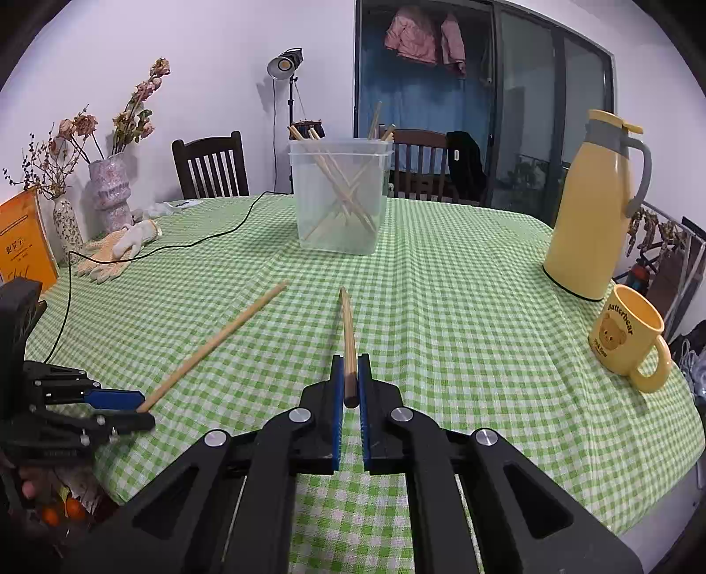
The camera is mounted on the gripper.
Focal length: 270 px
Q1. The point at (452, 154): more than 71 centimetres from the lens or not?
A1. Yep

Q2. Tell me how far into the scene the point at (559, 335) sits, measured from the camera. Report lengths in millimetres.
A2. Its depth is about 247 millimetres.

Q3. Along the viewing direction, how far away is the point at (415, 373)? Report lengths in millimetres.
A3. Somewhere near 216 millimetres.

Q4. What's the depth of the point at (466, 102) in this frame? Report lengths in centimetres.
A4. Roughly 229.1 centimetres.

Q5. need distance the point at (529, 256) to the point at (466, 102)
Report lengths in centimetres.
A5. 292.7 centimetres

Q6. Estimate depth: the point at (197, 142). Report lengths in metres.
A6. Roughly 0.779 metres from the viewpoint.

